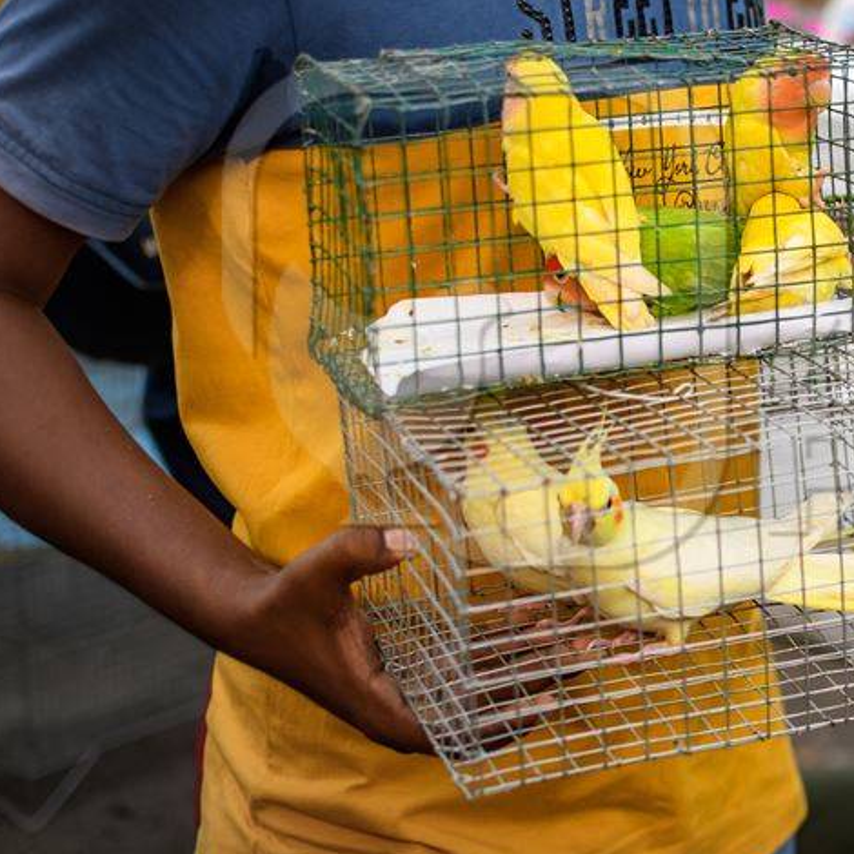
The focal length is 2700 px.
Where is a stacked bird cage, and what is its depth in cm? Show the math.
Location: (651, 400)
Opposite edges: (433, 55), (847, 713)
Size in the image = √((847 − 433)² + (713 − 55)²) = 777 px
Actual size ≈ 44.5 cm
Distance = focal length × actual size / size in the image = 2700 × 44.5 / 777 = 154.6 cm
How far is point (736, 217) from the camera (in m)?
1.58
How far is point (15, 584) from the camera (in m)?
2.71
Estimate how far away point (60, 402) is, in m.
1.53
